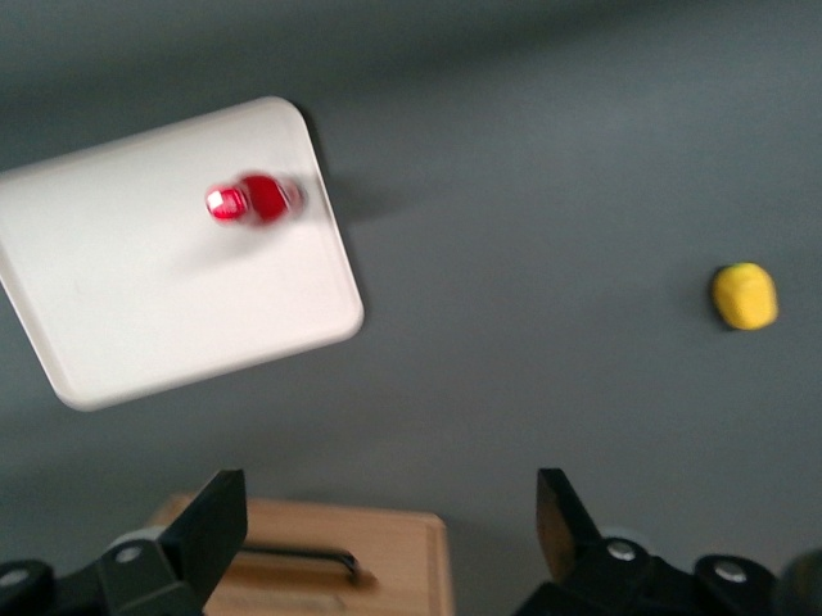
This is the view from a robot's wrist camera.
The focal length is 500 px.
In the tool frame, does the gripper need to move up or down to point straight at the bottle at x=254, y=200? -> up
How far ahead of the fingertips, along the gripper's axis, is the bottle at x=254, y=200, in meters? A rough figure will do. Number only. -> 0.24
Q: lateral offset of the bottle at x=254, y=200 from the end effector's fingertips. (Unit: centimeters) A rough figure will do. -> 12 to the left
